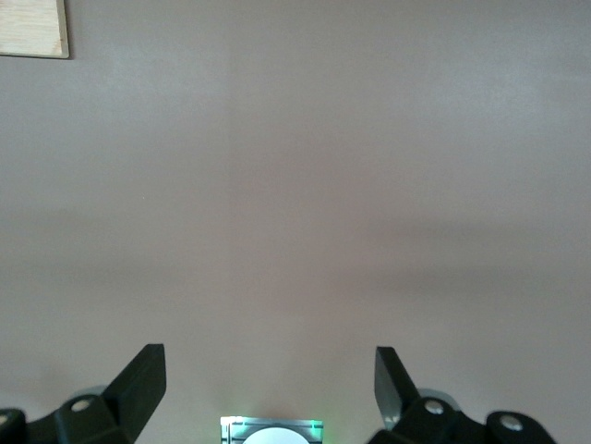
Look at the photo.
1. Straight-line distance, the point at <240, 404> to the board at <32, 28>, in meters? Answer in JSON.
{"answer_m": 0.699}
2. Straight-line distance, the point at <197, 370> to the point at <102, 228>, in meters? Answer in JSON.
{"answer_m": 0.306}
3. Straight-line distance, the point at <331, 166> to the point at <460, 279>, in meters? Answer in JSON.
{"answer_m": 0.294}
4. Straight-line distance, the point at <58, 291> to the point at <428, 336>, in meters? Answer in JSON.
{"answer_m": 0.655}
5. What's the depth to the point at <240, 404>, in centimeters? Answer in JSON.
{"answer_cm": 67.6}
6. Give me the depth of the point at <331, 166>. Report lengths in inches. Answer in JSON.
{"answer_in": 22.0}
